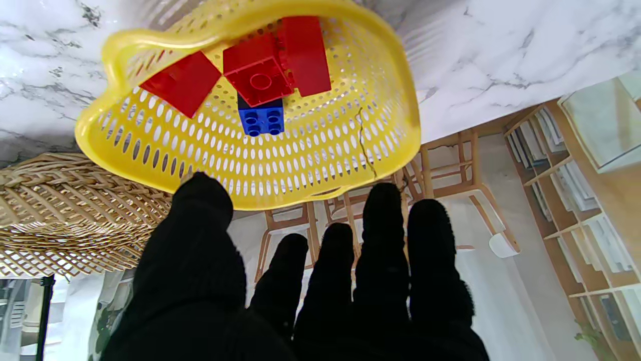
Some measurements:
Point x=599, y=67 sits 23.3 centimetres from the camera.
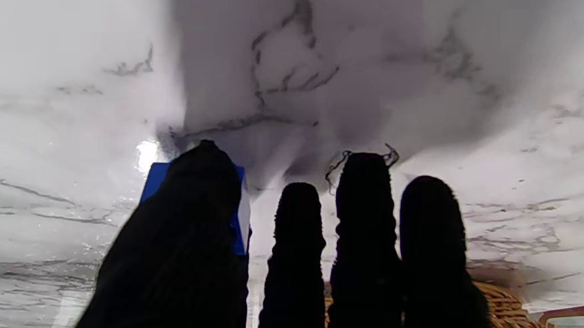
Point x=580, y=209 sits 17.0 centimetres from the camera.
